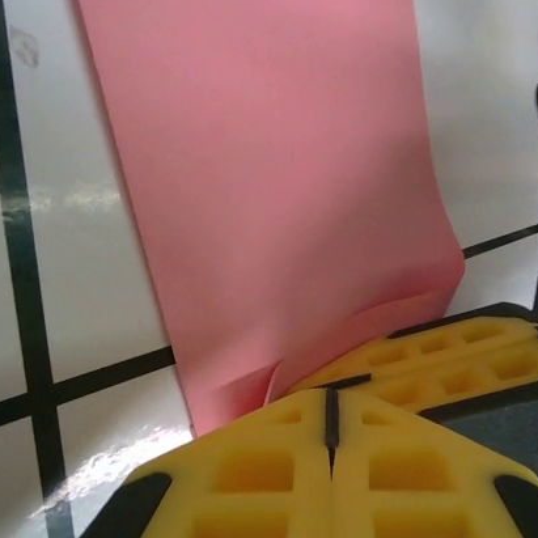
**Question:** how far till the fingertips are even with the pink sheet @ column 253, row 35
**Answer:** 46 millimeters in the pointing direction.

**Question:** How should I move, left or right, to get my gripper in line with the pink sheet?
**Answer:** Left.

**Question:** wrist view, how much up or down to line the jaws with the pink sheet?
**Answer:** 60 millimeters up in the wrist view.

